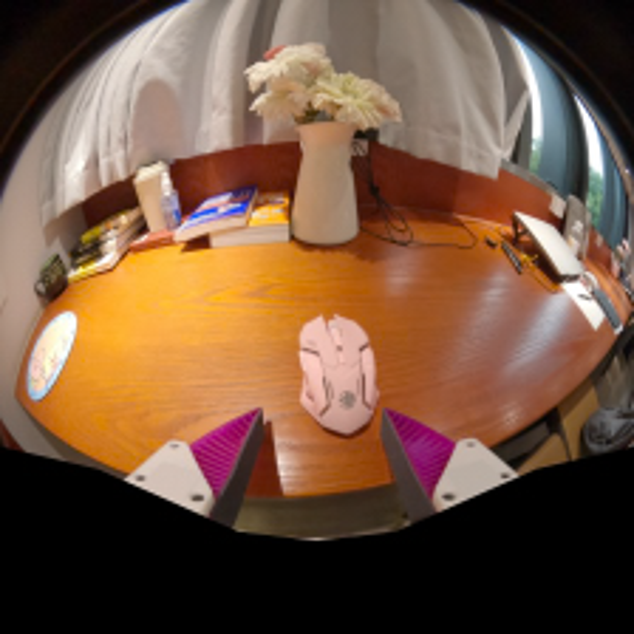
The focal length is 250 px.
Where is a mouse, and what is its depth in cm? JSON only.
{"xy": [338, 360], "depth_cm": 19.9}
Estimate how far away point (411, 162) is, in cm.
51.9
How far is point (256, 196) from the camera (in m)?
0.497
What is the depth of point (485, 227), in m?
0.575
